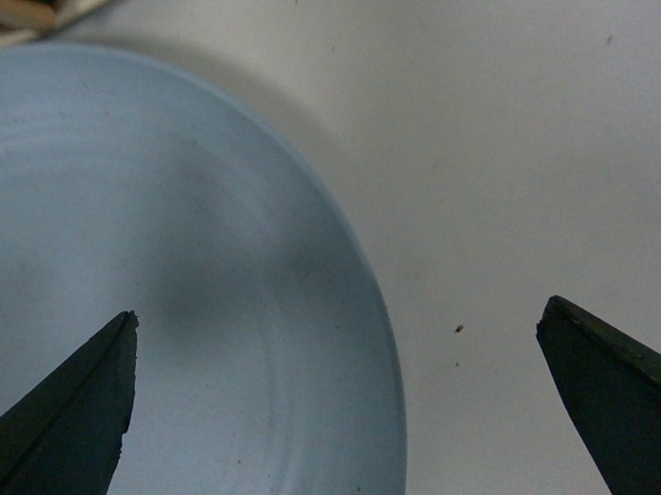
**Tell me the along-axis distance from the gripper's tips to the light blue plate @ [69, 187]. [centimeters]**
Approx. 7.4 cm.

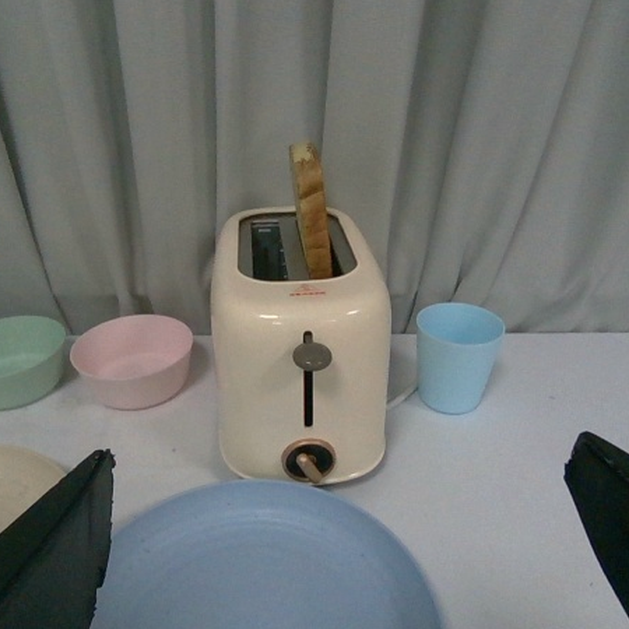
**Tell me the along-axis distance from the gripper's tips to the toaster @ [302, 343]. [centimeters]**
Approx. 22.4 cm.

